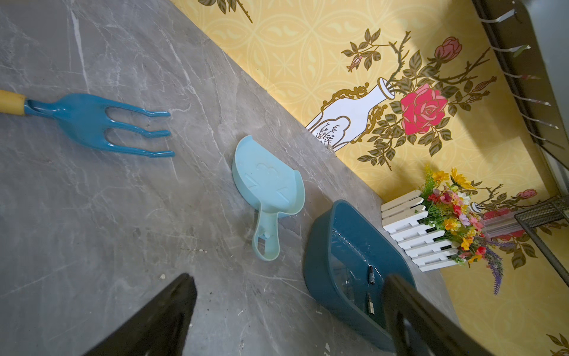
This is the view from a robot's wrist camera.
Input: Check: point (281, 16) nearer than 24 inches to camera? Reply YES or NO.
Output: YES.
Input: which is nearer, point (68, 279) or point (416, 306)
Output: point (416, 306)
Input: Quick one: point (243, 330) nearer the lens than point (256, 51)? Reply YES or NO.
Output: YES.
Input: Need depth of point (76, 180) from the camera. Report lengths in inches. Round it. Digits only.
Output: 7
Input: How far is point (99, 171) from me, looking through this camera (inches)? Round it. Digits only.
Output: 8
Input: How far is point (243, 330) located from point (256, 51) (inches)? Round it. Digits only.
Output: 20
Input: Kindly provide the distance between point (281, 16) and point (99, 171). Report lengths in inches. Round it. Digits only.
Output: 17
